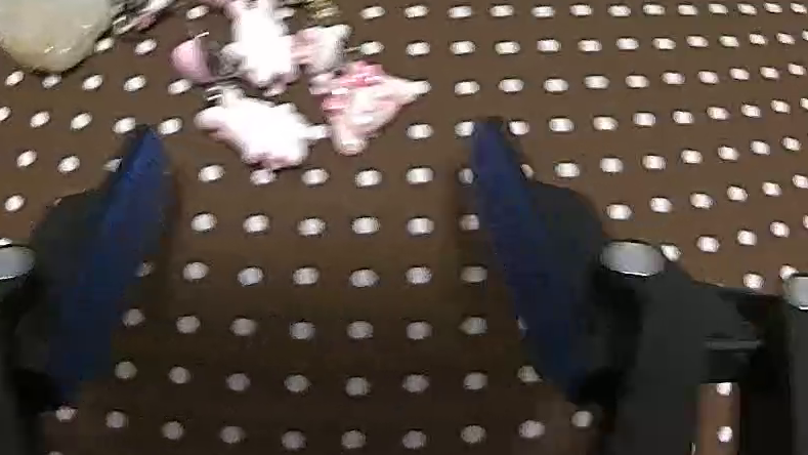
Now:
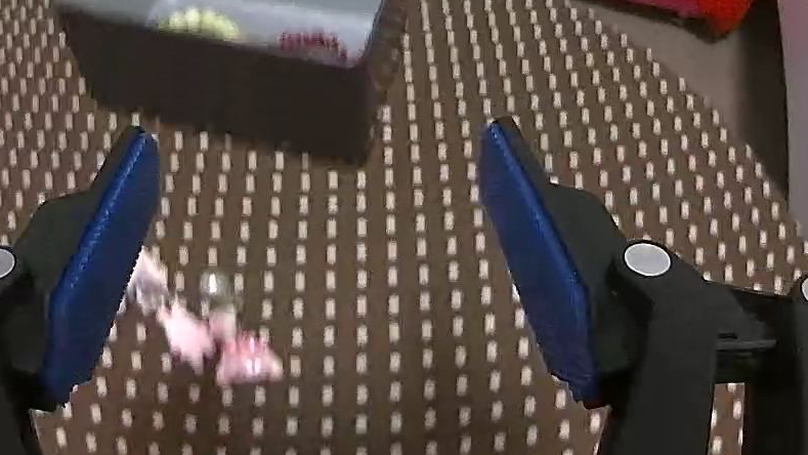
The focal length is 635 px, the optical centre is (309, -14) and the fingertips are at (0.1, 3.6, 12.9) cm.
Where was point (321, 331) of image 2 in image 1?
[443, 37]
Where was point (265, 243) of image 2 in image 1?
out of view
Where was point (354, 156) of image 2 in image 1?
out of view
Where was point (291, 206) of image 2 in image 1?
out of view
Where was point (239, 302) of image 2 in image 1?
[331, 2]
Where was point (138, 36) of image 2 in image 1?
out of view
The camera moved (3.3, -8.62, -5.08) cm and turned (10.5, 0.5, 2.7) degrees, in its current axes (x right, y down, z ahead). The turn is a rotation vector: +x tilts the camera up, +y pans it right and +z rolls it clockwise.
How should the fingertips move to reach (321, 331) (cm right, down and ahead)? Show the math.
Same point in image 1: (443, 37)
Lens distortion: too large to triangulate
Depth ≈ 21.2 cm
Right of the camera ≈ 0.4 cm
Down from the camera ≈ 12.9 cm
From the fingertips = (right, down, depth) - fingertips = (0.4, 12.9, 21.2) - (0.1, 3.6, 12.9) = (0.3, 9.3, 8.3) cm
Would the fingertips close on that exact spot? no
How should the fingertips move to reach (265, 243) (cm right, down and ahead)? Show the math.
Same point in image 1: out of view, so can't triangulate
Depth ≈ 24.3 cm
Right of the camera ≈ -1.8 cm
Down from the camera ≈ 10.5 cm
From the fingertips = (right, down, depth) - fingertips = (-1.8, 10.5, 24.3) - (0.1, 3.6, 12.9) = (-1.9, 6.9, 11.4) cm
Would the fingertips close on that exact spot? no
